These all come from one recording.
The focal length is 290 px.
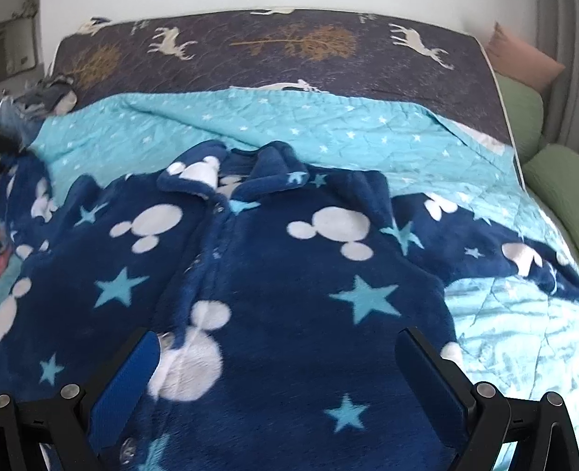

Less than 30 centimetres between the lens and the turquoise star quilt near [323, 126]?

no

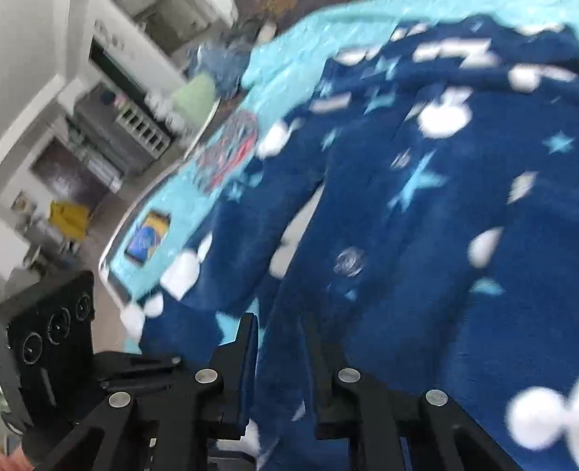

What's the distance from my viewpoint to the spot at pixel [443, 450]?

5.1 centimetres

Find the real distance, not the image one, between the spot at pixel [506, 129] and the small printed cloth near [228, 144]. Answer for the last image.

64.4 centimetres

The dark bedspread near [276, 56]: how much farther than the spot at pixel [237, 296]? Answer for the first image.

61.9 centimetres

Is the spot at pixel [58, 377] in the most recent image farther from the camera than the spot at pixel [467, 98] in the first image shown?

no

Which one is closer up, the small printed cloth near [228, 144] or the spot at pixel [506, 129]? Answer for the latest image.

the spot at pixel [506, 129]

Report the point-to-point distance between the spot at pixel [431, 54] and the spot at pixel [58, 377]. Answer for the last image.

41.6 centimetres

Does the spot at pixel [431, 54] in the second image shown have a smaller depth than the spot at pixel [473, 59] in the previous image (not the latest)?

yes

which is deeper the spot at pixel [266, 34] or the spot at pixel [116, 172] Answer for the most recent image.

the spot at pixel [116, 172]

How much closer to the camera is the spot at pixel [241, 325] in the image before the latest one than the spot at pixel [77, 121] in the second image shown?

319.1 centimetres

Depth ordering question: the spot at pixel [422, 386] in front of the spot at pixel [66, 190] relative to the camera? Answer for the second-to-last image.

yes

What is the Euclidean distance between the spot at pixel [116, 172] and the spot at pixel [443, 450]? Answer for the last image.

509.6 centimetres

